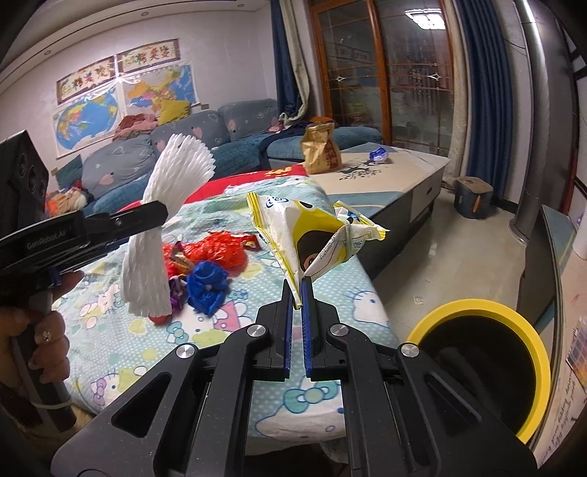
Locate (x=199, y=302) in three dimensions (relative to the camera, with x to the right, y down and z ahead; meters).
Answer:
(-0.113, 0.082, 0.247)

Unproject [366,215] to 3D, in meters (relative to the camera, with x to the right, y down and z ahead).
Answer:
(0.237, -0.060, 0.703)

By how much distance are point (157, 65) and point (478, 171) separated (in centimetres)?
368.0

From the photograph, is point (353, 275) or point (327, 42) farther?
point (327, 42)

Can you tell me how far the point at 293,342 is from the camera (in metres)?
0.209

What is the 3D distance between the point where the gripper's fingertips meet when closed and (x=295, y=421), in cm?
12.4

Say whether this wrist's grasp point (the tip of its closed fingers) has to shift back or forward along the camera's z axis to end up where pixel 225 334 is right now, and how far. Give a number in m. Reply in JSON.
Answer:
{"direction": "forward", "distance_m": 0.099}

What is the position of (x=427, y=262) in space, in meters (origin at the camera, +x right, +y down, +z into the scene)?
(0.704, 0.150, 1.031)

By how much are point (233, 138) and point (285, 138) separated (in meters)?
0.960

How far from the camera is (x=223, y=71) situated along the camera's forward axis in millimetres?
2489

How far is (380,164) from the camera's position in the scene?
1.130 meters

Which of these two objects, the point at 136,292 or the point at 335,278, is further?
the point at 335,278

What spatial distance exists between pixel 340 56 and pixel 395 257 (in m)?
2.388

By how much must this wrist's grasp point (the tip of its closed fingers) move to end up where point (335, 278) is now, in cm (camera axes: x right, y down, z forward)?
(5.2, 2.1, 15.3)

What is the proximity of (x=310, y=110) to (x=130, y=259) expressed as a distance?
2.878 metres

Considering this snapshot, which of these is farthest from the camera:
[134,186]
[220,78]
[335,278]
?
[220,78]

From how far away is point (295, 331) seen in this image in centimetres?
22.2

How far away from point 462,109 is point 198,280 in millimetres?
1983

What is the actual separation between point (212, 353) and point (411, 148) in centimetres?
256.1

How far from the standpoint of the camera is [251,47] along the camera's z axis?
8.372ft

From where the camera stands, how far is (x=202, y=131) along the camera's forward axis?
2.361 m

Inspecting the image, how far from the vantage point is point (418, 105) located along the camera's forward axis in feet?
5.745

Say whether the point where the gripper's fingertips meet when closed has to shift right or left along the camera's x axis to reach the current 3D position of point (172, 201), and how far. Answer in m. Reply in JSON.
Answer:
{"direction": "left", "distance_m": 0.091}

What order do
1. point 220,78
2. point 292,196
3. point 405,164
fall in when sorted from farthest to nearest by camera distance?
point 220,78
point 405,164
point 292,196

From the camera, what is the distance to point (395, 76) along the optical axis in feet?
5.733

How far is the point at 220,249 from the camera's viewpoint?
12.23 inches

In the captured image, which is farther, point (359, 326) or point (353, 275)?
point (353, 275)
